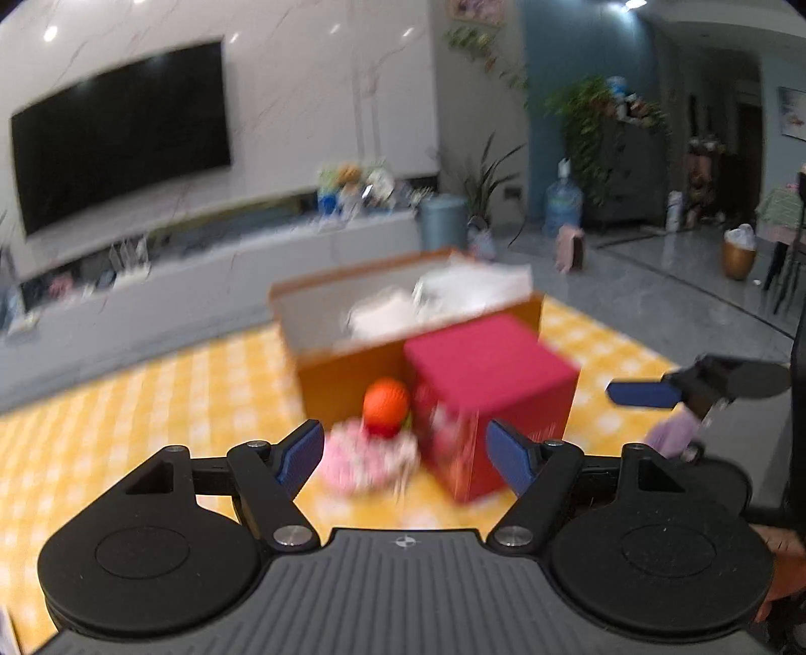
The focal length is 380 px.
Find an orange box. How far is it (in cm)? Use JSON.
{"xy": [353, 368], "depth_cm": 35.9}
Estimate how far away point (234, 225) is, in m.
1.805
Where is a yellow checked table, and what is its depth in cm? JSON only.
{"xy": [126, 429], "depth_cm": 41.6}
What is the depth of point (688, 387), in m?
0.165
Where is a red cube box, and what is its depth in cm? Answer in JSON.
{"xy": [484, 383], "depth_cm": 29.2}
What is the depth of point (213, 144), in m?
1.468
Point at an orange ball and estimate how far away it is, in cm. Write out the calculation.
Location: (387, 401)
Opposite edges: (363, 403), (409, 412)
Apparent size = √((409 − 363)² + (412 − 403)²) = 47 px
Real size ≈ 4.4 cm
Distance from the camera = focal length × real size ÷ apparent size = 380 × 4.4 ÷ 47 = 35.6 cm
